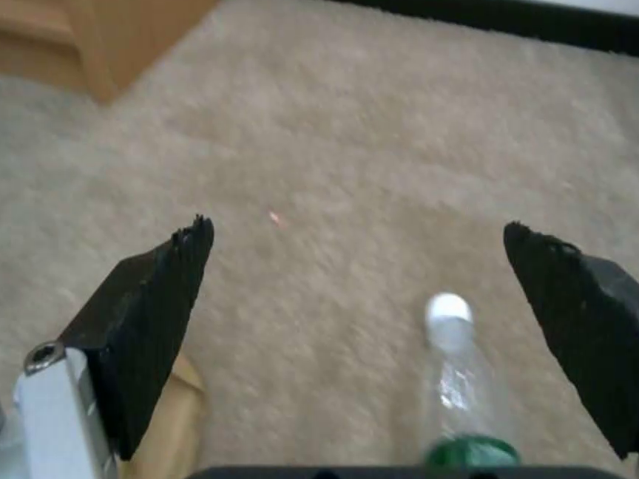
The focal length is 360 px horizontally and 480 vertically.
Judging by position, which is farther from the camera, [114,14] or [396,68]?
[396,68]

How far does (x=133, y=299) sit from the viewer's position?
8.2 cm

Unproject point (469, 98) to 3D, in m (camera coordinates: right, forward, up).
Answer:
(0.220, 0.518, 0.155)

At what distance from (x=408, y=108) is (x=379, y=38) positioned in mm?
178

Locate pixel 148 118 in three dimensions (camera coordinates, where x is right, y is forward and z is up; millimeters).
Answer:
(-218, 462, 116)

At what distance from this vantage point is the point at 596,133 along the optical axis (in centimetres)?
48.0

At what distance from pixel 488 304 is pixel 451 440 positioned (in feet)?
0.496

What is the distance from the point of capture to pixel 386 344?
29.3cm

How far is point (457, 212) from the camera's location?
383 mm

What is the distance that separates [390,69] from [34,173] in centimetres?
47.5

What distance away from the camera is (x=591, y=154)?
17.77 inches

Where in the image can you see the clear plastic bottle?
(461, 387)

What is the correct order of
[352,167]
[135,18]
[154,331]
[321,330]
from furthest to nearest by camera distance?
[135,18] → [352,167] → [321,330] → [154,331]

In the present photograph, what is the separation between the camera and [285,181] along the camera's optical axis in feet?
1.323

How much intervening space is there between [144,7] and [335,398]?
0.496 m

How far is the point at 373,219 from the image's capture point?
0.373 m

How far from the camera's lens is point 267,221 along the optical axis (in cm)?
36.8

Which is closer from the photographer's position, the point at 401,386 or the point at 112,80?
the point at 401,386
